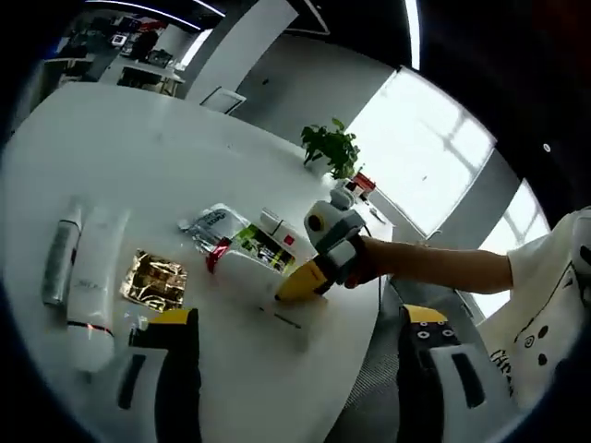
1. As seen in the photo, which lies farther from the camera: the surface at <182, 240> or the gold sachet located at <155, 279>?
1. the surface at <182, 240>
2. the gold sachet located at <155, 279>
1.
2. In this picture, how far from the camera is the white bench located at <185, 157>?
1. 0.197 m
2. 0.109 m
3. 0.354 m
3.
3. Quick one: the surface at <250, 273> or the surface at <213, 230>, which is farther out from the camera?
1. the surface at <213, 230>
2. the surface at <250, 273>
1.
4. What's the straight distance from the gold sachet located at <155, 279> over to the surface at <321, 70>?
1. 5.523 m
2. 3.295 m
2.
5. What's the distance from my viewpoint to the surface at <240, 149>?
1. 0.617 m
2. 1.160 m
1.
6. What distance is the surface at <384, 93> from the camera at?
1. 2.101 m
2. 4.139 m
1.
